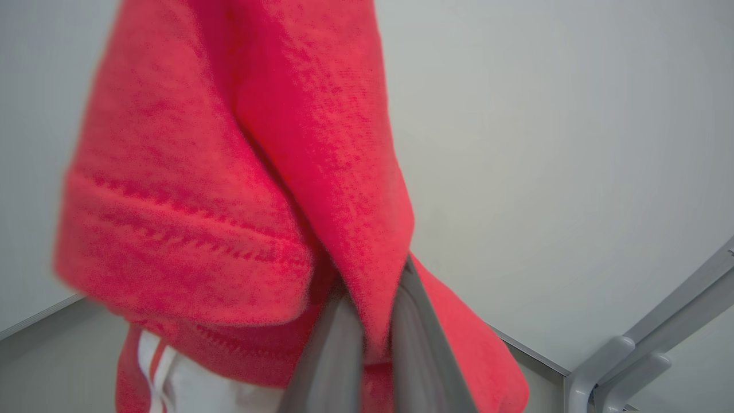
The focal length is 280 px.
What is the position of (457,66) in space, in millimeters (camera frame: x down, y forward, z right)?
(-248, 500, 163)

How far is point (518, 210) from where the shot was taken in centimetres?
54.2

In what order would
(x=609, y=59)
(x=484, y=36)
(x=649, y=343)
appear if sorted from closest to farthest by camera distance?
(x=609, y=59), (x=484, y=36), (x=649, y=343)

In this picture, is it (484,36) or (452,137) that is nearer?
(484,36)

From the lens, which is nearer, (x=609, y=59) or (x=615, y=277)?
(x=609, y=59)

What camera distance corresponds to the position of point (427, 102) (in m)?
0.551

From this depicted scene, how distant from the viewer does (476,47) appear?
1.553 feet

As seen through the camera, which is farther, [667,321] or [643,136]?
[667,321]

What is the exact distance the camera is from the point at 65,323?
21.40 inches

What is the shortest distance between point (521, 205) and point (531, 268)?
0.139 meters

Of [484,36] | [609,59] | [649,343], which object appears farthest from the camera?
[649,343]

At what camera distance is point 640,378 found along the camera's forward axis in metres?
0.525

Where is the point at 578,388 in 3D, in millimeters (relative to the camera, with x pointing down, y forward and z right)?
(388, 573, 450)

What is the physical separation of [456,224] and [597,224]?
24.7 centimetres

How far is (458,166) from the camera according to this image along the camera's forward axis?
569mm

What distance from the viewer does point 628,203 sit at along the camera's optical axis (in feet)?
1.473

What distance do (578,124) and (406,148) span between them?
30.3 cm

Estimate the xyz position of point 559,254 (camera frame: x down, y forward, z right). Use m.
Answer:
(0.095, 0.532, 0.371)

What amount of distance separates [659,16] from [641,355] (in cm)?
58.9

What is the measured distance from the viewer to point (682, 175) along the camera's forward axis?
1.315ft

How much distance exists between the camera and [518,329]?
0.634m

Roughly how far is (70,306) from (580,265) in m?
1.048

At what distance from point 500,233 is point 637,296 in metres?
0.257
